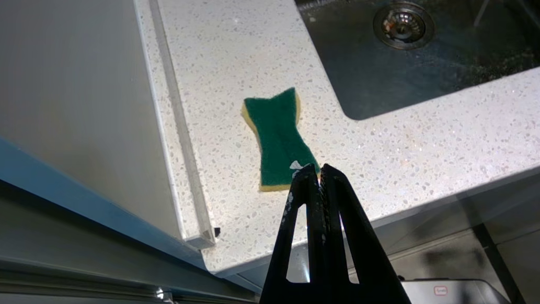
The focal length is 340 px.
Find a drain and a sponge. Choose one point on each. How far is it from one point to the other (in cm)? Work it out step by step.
Drain: at (404, 25), depth ≈ 66.6 cm
Sponge: at (269, 113), depth ≈ 33.0 cm
Difference across the image ≈ 35.1 cm
Depth difference = 66.6 − 33.0 = 33.6 cm
Distance = √(difference across the image² + depth difference²) = √(35.1² + 33.6²) = 48.6 cm
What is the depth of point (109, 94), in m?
0.197
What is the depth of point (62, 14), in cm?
16.6
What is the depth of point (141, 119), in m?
0.245
